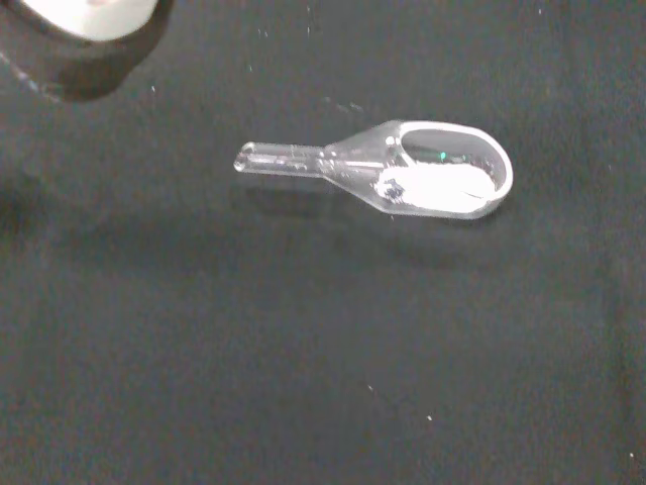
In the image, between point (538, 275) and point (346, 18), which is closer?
point (538, 275)

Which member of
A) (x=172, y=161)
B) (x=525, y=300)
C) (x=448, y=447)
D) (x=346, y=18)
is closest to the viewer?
(x=448, y=447)

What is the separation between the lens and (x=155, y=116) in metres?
0.275

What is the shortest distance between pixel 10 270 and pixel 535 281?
0.198 metres

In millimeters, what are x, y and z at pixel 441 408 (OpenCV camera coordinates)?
(39, 55, 207)

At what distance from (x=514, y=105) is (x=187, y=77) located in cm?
14.9

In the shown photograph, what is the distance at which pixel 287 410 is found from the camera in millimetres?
208

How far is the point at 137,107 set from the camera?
278mm

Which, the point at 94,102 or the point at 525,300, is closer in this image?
the point at 525,300

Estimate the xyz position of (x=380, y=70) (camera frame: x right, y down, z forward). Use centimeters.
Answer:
(2.5, -8.1, 28.8)

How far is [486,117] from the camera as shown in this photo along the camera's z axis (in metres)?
0.271

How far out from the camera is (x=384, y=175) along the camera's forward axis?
245 millimetres

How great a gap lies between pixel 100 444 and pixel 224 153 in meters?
0.125

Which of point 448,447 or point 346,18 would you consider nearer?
point 448,447

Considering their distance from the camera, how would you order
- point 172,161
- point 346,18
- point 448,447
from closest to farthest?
point 448,447
point 172,161
point 346,18

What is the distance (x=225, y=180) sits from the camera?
25.7cm

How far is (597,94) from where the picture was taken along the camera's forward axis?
0.277 meters

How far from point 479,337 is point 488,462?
4.2 cm

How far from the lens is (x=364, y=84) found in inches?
11.16

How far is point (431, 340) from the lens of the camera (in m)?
0.219

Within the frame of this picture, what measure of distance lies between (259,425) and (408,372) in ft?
0.175

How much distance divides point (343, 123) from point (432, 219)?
0.061 m

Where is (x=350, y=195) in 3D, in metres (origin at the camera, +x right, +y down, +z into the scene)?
(0.010, -0.020, 0.252)
